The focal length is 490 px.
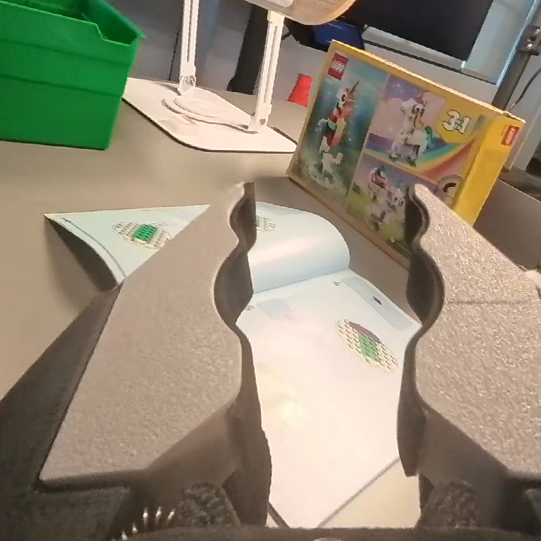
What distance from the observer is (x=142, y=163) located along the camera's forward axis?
1.410 feet

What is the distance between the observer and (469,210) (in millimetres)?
370

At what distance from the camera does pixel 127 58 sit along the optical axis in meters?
0.39

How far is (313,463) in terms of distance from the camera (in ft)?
0.69

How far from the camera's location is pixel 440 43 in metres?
1.96

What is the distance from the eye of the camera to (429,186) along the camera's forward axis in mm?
366

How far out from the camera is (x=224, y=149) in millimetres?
512

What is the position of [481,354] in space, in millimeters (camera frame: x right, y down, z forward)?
(35, 14, 77)

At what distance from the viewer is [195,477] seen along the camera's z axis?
0.07 m

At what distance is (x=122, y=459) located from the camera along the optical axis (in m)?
0.07
